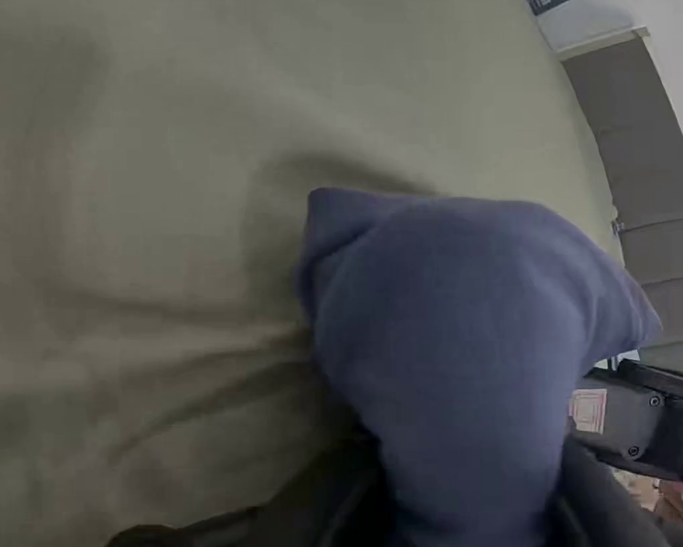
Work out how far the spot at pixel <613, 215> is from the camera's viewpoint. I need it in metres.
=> 0.768 m
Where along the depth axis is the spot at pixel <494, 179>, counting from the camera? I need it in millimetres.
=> 212 mm
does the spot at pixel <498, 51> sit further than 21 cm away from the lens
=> Yes
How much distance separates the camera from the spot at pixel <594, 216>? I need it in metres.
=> 0.574 m
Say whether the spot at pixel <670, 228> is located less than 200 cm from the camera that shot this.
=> Yes
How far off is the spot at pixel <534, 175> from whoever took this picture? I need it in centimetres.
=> 29.9 cm
